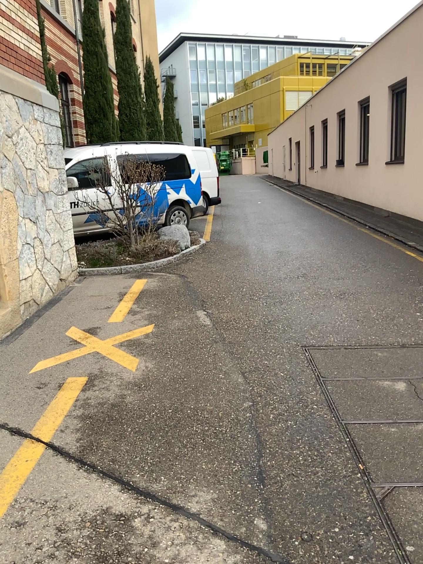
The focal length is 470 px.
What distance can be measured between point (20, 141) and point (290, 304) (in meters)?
3.30

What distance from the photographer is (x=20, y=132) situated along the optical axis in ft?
15.9

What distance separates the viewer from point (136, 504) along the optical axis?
2125 millimetres

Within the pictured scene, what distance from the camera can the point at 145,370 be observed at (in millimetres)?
3516

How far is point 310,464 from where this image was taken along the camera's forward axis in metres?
2.38

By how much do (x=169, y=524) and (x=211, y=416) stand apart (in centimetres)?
90

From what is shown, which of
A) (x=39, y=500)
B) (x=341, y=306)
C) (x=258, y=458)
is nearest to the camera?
(x=39, y=500)

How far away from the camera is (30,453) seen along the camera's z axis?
2.44 metres

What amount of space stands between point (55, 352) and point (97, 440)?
1.44 m

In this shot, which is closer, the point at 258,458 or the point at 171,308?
the point at 258,458

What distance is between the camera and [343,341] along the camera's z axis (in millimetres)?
3963

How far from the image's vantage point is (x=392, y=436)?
103 inches

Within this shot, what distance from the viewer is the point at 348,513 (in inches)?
80.9

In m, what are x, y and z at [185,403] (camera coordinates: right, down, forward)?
(-0.16, 0.82, 3.02)

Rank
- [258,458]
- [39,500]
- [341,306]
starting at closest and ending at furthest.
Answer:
[39,500], [258,458], [341,306]

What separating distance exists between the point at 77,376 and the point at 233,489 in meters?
1.62

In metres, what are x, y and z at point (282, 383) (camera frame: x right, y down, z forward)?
(0.50, 0.75, 3.27)

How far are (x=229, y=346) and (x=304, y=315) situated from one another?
3.48 ft

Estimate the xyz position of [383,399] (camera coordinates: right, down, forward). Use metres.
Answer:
(1.11, 0.79, 3.01)

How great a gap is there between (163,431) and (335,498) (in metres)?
1.02

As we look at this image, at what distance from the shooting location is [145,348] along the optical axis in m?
3.92

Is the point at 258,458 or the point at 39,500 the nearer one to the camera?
the point at 39,500
